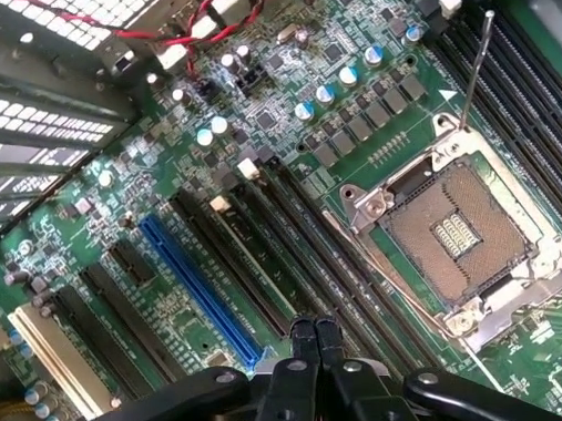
Prompt: Along the viewing direction, how far away is pixel (186, 273), in cm?
Response: 21.5 centimeters.

Prompt: Please estimate how far pixel (145, 171) lies from pixel (186, 273). Report lengths in cm.
Response: 5.7 centimeters.

Prompt: How far back from the lens is pixel (36, 182), in cm?
Response: 20.9 centimeters.

Prompt: Compute the depth of pixel (310, 29) in camera coordinates. Report lengths in cm.
Response: 21.1 centimeters.

Prompt: What is the direct line distance between pixel (49, 44) and pixel (36, 182), in cm?
Response: 7.6 centimeters.

Prompt: Give me the difference in range between pixel (145, 171) and pixel (49, 44), the first being farther. Report lengths in cm.
Response: 6.4 centimeters.

Prompt: Estimate how far from the lens pixel (263, 211) is. Report lengths in cm.
Response: 21.5 centimeters.

